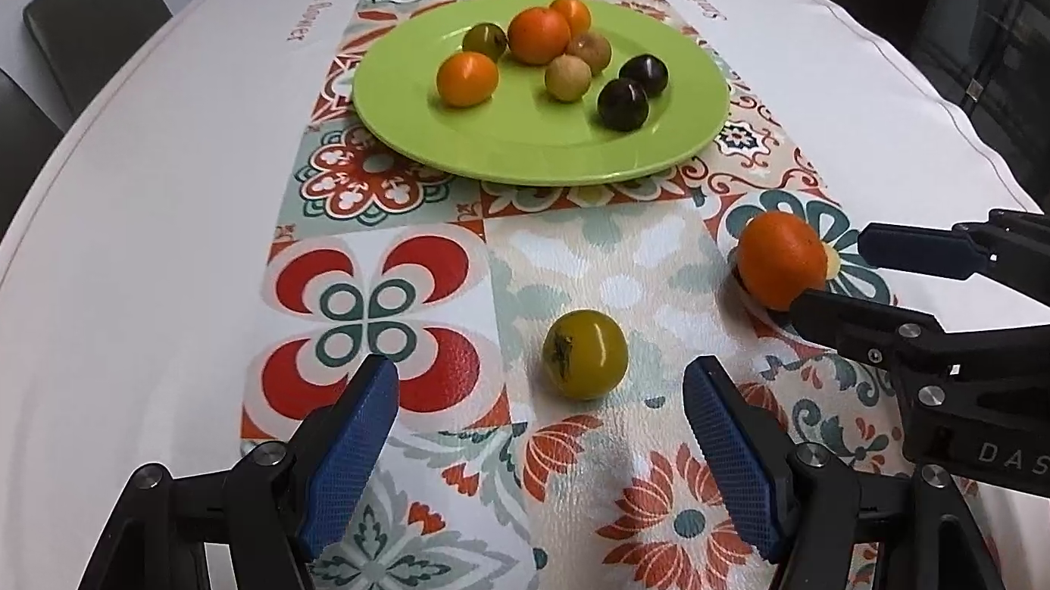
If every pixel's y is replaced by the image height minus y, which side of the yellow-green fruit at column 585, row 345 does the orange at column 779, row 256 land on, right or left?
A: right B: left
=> A
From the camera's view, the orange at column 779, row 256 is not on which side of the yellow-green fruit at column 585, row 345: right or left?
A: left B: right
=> A
